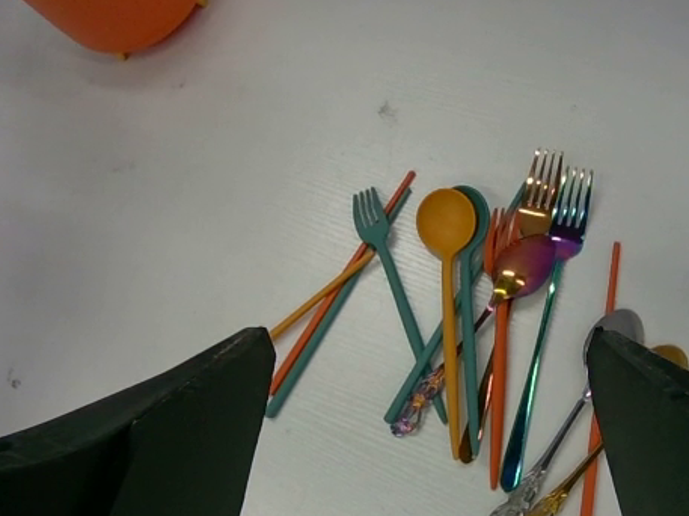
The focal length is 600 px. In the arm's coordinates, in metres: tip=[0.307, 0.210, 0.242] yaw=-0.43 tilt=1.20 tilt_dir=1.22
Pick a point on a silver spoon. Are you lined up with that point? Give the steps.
Silver spoon: pixel (510, 513)
Where the gripper would land, going straight down: (506, 415)
Offset right in the image ≈ 0.000 m
Offset up in the image ≈ -0.057 m
Image right, in the arm's axes = (cos(yaw), sin(yaw)) = (cos(-0.43), sin(-0.43)) = (0.909, -0.417)
Image up, in the arm's axes = (-sin(yaw), cos(yaw)) = (0.417, 0.909)
Move = offset right × image right + offset up × image up = 0.000 × (0.909, -0.417) + (-0.057) × (0.417, 0.909) = (-0.024, -0.052) m
New position = tip + move = (0.307, 0.210) + (-0.024, -0.052) = (0.283, 0.158) m
Distance to move = √((-0.024)² + (-0.052)²) = 0.057 m
Lined up (within 0.02 m)? 0.057 ≥ 0.02, so no
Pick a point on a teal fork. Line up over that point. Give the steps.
Teal fork: pixel (373, 224)
Where the gripper would land, going straight down: (506, 415)
Offset right in the image ≈ -0.087 m
Offset up in the image ≈ 0.130 m
Image right, in the arm's axes = (cos(yaw), sin(yaw)) = (cos(-0.43), sin(-0.43)) = (0.909, -0.417)
Image up, in the arm's axes = (-sin(yaw), cos(yaw)) = (0.417, 0.909)
Move = offset right × image right + offset up × image up = -0.087 × (0.909, -0.417) + 0.130 × (0.417, 0.909) = (-0.025, 0.154) m
New position = tip + move = (0.307, 0.210) + (-0.025, 0.154) = (0.282, 0.364) m
Distance to move = √((-0.025)² + 0.154²) = 0.156 m
Lined up to begin with (within 0.02 m)? 0.156 ≥ 0.02, so no
